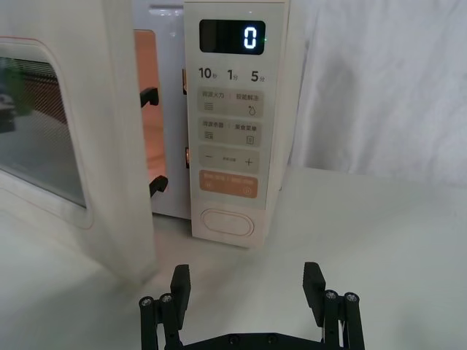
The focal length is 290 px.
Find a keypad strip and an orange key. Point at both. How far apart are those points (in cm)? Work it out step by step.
Keypad strip: pixel (229, 133), depth ~ 25.7 cm
Orange key: pixel (227, 184), depth ~ 28.1 cm
Difference across the image ~ 4.6 cm
Depth difference = 28.1 - 25.7 = 2.4 cm
Distance = sqrt(difference across the image**2 + depth difference**2) = sqrt(4.6**2 + 2.4**2) = 5.2 cm
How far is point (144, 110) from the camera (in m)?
0.270
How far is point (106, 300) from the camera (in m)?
0.261
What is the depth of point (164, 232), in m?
0.349
